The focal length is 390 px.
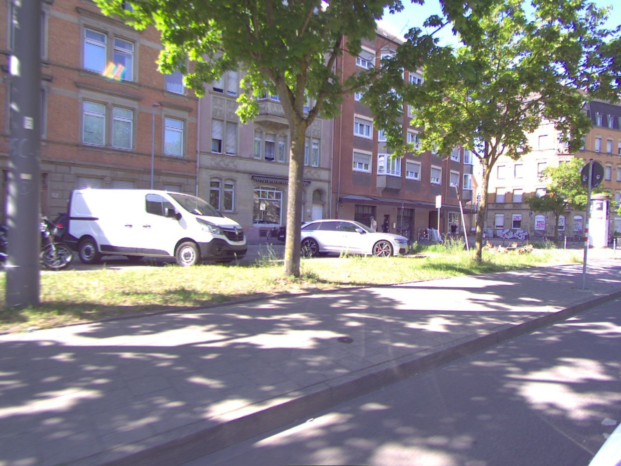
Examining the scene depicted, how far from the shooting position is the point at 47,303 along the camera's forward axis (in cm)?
525

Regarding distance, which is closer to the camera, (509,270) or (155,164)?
(509,270)

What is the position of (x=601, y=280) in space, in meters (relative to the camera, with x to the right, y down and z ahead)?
(7.81, 1.23, 10.02)

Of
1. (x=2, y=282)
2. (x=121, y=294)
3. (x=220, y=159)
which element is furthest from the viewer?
(x=220, y=159)

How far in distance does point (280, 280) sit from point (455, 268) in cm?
567

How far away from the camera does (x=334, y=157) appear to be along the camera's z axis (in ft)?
95.2

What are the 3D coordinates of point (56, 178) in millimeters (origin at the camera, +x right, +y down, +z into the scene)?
(-12267, -2549, 19161)

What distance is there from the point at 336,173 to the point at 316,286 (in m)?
22.8

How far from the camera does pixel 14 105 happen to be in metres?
4.99

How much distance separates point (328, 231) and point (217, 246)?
6153mm

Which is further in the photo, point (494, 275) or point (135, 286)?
point (494, 275)

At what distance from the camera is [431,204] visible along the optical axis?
3372cm

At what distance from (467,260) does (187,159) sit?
17261 mm

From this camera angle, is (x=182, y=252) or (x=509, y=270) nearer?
(x=182, y=252)

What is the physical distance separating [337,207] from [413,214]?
9.52 m

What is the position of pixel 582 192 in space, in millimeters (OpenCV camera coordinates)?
(23354, -3300, 32015)

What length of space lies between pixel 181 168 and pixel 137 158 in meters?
2.41

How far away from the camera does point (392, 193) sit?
108 ft

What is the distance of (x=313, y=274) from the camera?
25.5 feet

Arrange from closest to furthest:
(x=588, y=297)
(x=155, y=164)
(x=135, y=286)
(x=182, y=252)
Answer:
(x=135, y=286), (x=588, y=297), (x=182, y=252), (x=155, y=164)

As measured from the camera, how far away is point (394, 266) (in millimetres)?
10519

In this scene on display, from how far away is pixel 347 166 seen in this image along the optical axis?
29.8m

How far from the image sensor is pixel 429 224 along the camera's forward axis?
126 ft
